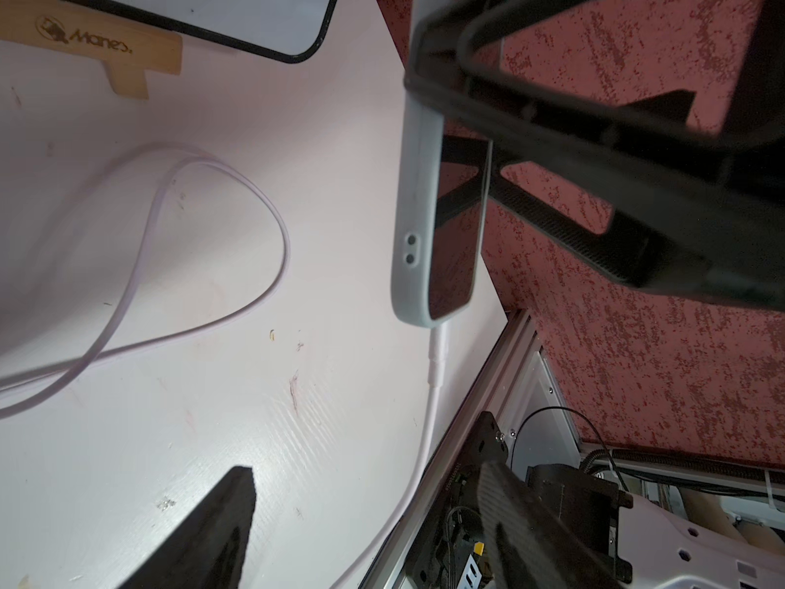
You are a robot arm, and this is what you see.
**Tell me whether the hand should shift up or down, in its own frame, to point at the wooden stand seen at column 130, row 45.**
up

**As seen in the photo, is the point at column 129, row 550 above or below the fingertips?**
below

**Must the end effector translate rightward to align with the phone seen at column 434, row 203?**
yes

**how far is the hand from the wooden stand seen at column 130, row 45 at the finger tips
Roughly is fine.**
around 23 centimeters

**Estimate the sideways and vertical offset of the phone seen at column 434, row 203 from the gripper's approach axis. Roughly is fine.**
2 centimeters to the right / 7 centimeters up

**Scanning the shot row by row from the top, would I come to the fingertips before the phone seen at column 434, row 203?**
no

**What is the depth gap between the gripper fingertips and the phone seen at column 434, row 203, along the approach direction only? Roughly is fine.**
around 2 centimeters

